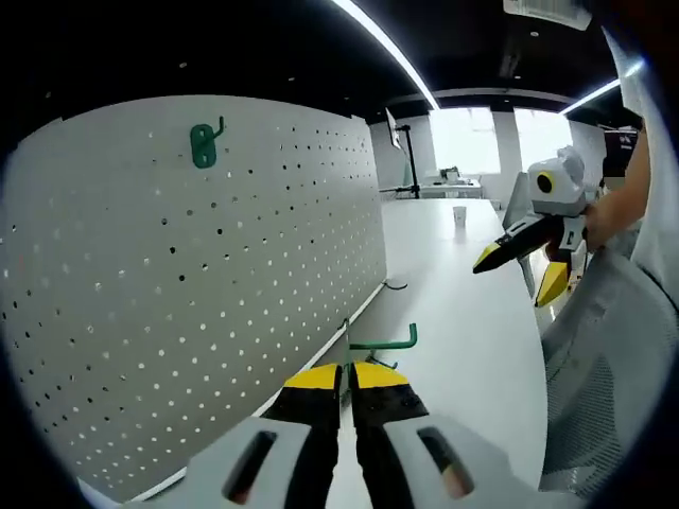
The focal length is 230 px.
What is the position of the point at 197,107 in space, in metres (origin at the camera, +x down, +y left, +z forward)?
(-0.143, 0.137, 0.142)

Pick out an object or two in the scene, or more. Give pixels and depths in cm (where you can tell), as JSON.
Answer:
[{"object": "white pegboard", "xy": [191, 286], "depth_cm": 16.8}, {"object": "grey mesh chair", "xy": [599, 382]}]

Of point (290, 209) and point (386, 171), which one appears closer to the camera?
point (290, 209)

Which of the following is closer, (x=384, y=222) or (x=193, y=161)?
(x=193, y=161)

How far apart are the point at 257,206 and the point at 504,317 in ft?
1.443

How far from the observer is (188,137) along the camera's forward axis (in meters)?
0.144

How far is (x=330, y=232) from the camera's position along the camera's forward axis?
1.120 feet

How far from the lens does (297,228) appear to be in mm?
281

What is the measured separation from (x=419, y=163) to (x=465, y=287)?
5.114m

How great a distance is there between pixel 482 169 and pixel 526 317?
5418 millimetres

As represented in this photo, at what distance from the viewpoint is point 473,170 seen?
14.250 ft

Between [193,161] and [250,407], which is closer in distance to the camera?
[193,161]

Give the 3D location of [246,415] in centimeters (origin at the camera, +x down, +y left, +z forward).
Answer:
(19.8, 12.2, 21.5)

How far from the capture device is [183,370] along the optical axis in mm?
154

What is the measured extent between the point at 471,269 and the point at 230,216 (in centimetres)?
56.2

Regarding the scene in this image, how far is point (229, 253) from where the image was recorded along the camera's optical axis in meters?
0.201

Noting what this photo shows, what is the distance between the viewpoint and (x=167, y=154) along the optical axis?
131 millimetres

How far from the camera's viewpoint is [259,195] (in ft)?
0.737
